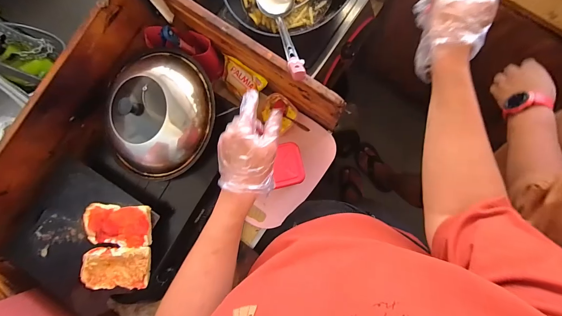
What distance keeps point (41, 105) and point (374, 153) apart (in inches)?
52.61

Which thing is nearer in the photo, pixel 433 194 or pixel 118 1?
pixel 433 194

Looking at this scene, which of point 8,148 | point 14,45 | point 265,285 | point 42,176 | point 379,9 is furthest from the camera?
point 14,45

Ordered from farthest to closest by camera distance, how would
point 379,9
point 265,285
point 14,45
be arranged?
point 14,45
point 379,9
point 265,285

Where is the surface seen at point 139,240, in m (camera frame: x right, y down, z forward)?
(-0.328, 0.191, 0.630)

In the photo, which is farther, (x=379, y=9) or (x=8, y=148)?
(x=379, y=9)

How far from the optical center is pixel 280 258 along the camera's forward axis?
392 millimetres

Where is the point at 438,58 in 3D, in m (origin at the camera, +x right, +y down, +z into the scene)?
(0.225, -0.142, 0.387)

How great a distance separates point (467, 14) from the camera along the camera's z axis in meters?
0.36

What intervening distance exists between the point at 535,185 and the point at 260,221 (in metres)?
0.59

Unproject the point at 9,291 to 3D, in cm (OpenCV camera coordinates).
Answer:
(-68.5, 33.6, 68.4)

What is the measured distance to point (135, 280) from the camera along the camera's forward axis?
0.62m

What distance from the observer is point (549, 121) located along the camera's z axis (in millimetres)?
476

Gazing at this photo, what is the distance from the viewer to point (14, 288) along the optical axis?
701 mm

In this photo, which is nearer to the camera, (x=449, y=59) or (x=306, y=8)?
(x=449, y=59)

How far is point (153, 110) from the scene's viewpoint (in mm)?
619

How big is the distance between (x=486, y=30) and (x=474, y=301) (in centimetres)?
35.5

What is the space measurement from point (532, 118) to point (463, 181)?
25.2 cm

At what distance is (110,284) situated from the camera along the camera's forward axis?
63.7 cm

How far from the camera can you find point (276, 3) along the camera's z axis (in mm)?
675

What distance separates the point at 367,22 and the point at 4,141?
933 mm

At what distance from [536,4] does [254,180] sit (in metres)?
0.85

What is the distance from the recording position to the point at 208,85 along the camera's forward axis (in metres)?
0.63
